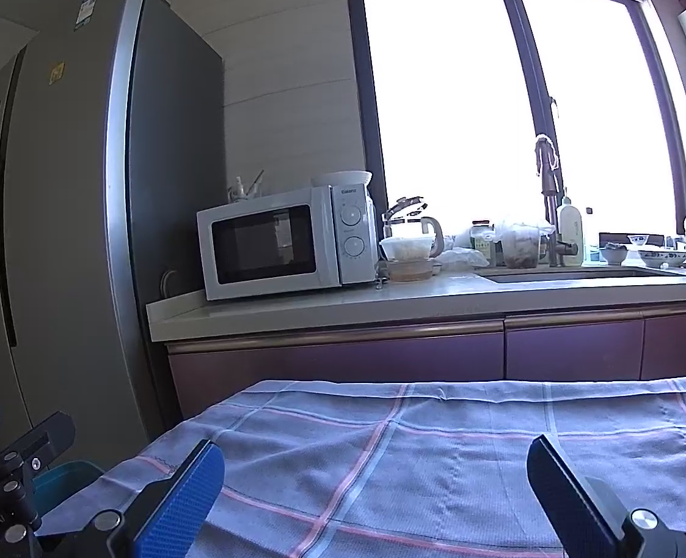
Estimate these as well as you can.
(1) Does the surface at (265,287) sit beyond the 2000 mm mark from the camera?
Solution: nope
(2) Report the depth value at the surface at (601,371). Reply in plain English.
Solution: Estimated at 625 mm.
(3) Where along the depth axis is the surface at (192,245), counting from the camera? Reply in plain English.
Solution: Around 1026 mm.
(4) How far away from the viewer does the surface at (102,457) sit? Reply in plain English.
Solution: I'd say 730 mm.
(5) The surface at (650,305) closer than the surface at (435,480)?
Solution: nope
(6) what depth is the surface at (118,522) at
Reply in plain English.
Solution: Maybe 60 mm.
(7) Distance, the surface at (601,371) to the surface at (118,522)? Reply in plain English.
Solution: 821 mm
